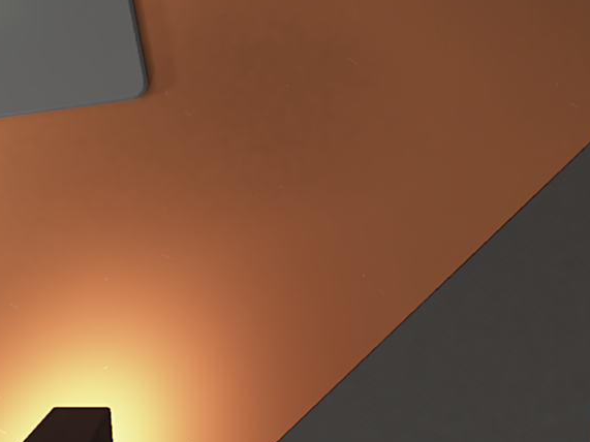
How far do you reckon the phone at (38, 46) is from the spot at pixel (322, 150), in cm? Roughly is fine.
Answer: 17
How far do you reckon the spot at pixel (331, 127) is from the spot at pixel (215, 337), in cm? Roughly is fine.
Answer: 16
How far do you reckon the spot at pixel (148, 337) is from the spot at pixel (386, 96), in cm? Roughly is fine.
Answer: 22
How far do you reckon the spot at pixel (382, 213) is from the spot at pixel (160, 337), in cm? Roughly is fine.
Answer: 16
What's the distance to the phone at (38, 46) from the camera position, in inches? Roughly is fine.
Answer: 13
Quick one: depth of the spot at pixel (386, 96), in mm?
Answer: 357
